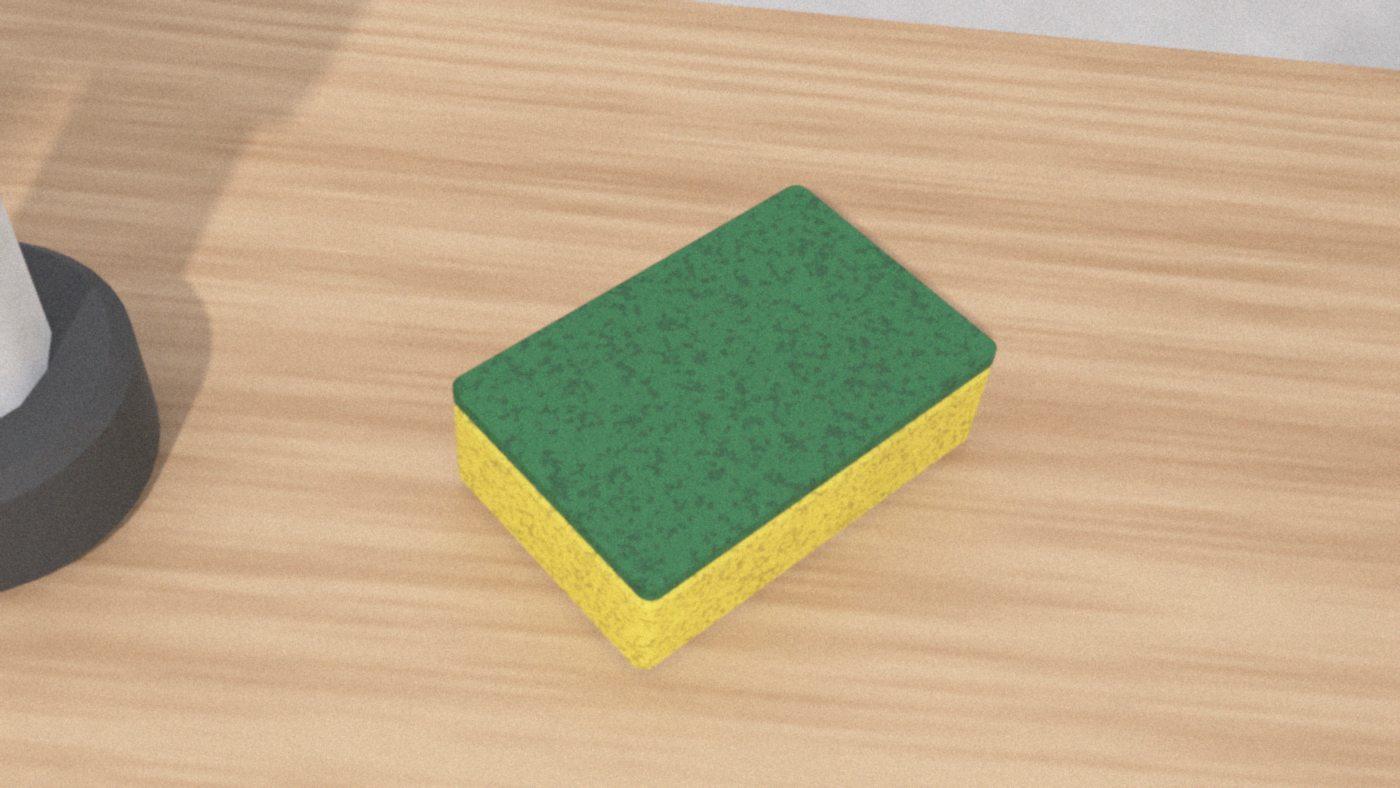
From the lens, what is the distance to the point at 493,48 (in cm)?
44.4

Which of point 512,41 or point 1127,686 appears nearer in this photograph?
point 1127,686

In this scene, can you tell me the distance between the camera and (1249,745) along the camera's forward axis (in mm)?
323

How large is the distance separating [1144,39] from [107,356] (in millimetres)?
1303

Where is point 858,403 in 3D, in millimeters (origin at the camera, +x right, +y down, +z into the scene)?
(33, 2, 329)

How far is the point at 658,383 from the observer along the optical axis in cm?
32.9

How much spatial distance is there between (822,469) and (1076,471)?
0.254ft

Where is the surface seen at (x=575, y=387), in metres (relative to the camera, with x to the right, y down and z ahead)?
(-0.026, -0.001, 0.327)

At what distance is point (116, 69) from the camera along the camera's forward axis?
1.400ft

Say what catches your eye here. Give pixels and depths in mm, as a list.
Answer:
- sponge (717, 418): 324 mm

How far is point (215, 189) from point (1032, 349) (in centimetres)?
20.9

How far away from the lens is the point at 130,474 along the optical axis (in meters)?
0.33

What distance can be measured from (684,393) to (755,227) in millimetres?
52

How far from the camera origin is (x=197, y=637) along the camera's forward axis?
0.32m

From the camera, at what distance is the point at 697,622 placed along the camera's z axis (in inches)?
12.73

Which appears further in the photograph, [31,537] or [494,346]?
[494,346]

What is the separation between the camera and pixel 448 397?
1.196ft

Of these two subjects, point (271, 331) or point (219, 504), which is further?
point (271, 331)
